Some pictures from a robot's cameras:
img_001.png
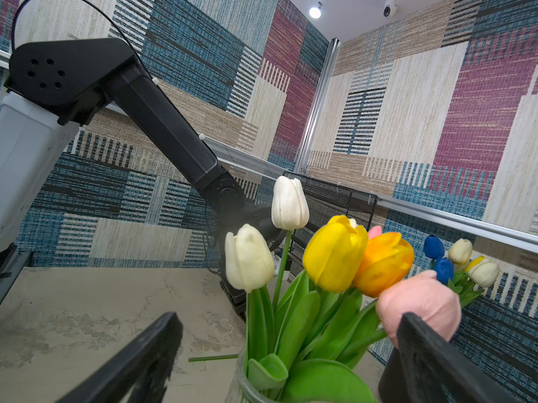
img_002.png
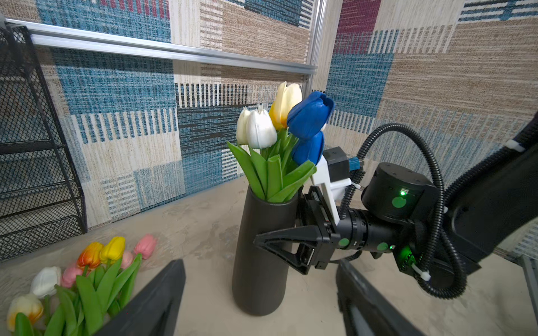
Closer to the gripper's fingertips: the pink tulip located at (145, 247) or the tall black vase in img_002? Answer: the tall black vase
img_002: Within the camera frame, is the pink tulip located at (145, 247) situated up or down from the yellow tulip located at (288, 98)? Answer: down
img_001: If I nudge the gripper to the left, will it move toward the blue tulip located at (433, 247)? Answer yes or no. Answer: no
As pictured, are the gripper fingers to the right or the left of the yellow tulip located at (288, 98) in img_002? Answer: left
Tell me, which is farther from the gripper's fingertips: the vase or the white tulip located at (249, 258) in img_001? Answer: the vase
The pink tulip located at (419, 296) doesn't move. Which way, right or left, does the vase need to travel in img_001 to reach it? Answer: right
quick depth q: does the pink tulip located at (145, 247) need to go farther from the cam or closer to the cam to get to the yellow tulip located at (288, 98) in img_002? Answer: closer
